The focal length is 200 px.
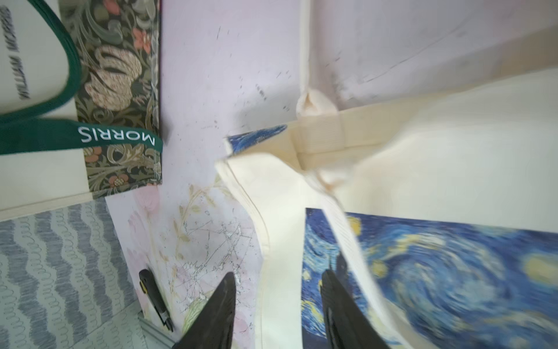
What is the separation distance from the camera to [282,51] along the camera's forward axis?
7.46 inches

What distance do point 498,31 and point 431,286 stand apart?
16.2 centimetres

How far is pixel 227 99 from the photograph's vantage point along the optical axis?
239 millimetres

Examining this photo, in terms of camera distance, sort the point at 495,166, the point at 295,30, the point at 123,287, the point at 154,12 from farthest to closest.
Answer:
the point at 123,287
the point at 154,12
the point at 295,30
the point at 495,166

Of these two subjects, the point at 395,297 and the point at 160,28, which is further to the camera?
the point at 160,28

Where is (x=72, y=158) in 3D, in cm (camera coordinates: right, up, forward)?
(-27.1, 1.4, 26.0)

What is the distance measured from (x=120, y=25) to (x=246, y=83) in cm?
18.8

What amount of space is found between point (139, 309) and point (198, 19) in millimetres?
774

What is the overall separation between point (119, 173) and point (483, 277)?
429 mm

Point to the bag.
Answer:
(453,136)

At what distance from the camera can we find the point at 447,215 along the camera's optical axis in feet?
0.441

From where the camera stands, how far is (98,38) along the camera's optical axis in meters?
0.241

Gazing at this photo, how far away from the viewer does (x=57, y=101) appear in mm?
215

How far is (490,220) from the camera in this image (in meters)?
0.123

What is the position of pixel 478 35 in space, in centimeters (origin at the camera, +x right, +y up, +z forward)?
(12.7, 7.9, 12.3)

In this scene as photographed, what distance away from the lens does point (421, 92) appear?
0.466ft

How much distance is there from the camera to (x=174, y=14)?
0.254 m

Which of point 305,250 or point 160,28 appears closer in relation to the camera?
point 305,250
